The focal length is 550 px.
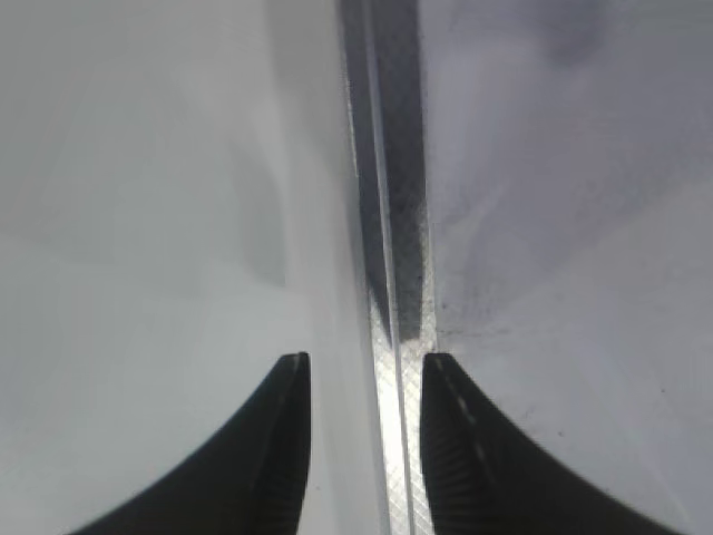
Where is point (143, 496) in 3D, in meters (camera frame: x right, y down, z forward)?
(-0.026, 0.030, 0.067)

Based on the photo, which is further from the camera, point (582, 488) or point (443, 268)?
point (443, 268)

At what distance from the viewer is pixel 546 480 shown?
73 mm

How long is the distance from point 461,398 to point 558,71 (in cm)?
7.8

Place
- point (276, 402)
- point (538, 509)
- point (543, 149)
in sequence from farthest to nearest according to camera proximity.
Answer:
point (543, 149) → point (276, 402) → point (538, 509)

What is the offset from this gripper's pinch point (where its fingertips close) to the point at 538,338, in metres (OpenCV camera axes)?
(0.048, -0.011, 0.033)

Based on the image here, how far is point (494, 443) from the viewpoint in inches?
3.24

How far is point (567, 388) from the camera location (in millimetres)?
159

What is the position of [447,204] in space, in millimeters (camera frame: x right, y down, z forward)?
(23, -11, 138)

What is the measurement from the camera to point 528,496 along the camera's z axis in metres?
0.069

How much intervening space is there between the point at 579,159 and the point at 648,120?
1.7cm

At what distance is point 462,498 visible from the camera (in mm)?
83

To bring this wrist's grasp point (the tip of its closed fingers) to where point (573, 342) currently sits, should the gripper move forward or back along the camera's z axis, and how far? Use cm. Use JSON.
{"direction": "forward", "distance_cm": 3.3}

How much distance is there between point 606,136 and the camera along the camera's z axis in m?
0.131

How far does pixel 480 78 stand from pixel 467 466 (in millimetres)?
85

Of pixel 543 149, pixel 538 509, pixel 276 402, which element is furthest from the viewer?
pixel 543 149

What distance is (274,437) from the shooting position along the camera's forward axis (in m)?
0.083

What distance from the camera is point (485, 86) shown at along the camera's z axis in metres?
0.127

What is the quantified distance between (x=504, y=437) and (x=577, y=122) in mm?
80

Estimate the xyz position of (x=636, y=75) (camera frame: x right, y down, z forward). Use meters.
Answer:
(0.064, -0.040, 0.126)

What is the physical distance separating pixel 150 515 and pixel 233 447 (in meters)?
0.018

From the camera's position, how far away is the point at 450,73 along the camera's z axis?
126mm

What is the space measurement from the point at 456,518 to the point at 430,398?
0.023 metres

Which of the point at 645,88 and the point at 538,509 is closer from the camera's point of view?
the point at 538,509

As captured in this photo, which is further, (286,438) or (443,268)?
(443,268)

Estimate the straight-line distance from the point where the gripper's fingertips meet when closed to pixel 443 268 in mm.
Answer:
44
